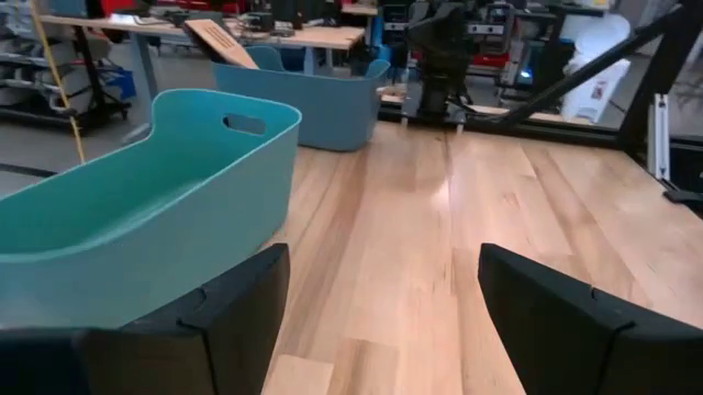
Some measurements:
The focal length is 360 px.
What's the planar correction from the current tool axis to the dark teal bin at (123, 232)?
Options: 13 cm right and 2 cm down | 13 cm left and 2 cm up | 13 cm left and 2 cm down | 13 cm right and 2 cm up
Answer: 13 cm left and 2 cm down
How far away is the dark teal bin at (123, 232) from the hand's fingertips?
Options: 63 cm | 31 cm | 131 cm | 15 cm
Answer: 15 cm
